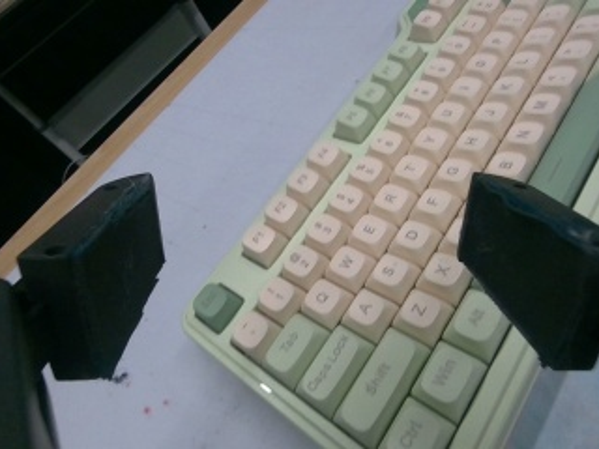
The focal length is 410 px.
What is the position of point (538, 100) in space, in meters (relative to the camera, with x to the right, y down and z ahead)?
(0.110, -0.058, 0.189)

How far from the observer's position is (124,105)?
1.62 metres

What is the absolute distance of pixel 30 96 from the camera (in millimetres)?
1379

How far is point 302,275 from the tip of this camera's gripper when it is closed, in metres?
0.08

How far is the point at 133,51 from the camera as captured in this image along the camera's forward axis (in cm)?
159.2

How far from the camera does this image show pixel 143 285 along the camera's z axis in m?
0.09

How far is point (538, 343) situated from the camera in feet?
0.26

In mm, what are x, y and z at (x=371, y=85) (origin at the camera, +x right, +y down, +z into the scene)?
(41, -79, 231)

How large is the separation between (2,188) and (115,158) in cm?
134.4

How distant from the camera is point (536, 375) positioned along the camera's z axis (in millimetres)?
148

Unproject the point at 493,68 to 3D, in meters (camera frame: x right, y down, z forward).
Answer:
(0.100, -0.081, 0.212)

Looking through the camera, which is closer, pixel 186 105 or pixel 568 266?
pixel 568 266

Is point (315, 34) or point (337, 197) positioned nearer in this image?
point (337, 197)

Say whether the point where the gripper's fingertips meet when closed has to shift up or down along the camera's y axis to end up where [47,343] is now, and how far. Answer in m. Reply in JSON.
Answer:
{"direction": "down", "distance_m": 0.025}

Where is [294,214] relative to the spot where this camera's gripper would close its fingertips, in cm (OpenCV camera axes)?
(-0.5, -0.1, 9.4)

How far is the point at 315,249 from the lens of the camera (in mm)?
190

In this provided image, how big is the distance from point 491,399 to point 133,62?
5.850 feet

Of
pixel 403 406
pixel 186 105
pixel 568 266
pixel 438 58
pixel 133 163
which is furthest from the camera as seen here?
pixel 186 105

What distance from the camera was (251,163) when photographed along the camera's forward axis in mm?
301

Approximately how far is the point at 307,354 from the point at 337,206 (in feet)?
0.23

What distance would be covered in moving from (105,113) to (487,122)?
1.67 m

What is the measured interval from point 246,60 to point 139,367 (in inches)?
11.74

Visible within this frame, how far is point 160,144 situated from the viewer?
37.2 cm

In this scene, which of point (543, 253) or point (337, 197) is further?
point (337, 197)

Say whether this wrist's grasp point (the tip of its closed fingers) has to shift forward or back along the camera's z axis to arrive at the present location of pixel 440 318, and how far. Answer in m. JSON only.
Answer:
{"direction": "forward", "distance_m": 0.043}

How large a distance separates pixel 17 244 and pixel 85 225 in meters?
0.40

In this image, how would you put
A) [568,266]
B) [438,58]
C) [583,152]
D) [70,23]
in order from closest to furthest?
[568,266], [583,152], [438,58], [70,23]
